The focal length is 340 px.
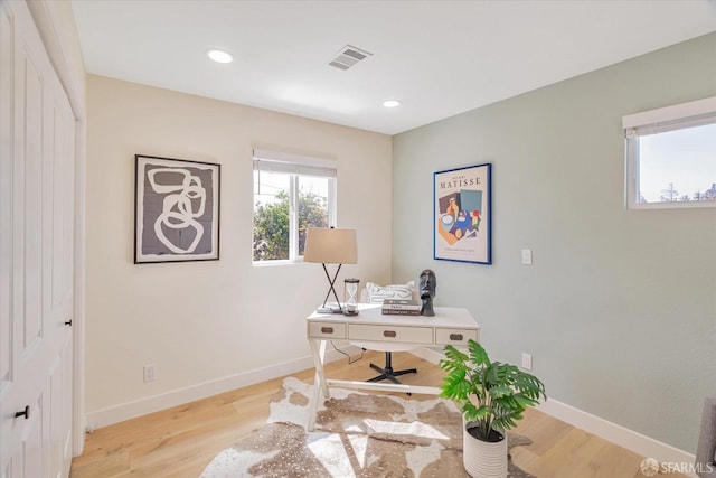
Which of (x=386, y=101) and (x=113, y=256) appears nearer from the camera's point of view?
(x=113, y=256)

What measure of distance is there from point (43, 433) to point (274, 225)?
7.10 ft

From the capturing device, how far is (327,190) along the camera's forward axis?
3525 millimetres

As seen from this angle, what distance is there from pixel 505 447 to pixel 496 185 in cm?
192

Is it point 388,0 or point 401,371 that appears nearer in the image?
point 388,0

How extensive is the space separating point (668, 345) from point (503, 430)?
110 cm

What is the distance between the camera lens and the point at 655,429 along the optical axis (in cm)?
203

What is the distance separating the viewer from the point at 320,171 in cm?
337

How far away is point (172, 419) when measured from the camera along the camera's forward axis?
8.02 feet

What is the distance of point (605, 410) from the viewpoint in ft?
7.33

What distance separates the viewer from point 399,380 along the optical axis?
308 cm

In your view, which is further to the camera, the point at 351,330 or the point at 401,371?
the point at 401,371

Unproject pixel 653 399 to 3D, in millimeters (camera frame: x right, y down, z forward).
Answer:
(1754, 948, 2031)

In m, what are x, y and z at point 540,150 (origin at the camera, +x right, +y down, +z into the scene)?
(1.38, -0.66, 2.58)

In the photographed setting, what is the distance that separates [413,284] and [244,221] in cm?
166

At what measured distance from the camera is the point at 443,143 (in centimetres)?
333

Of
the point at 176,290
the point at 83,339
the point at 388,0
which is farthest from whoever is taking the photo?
the point at 176,290

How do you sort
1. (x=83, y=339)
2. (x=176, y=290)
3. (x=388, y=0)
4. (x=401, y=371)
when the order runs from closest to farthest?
(x=388, y=0) < (x=83, y=339) < (x=176, y=290) < (x=401, y=371)

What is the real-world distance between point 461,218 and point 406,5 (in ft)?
6.29

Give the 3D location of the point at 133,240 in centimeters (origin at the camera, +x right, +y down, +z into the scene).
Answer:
(-160, 1, 244)

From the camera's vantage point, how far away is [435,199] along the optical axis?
3.38 meters

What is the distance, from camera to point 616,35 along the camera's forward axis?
187cm

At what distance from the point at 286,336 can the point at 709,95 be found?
334 centimetres
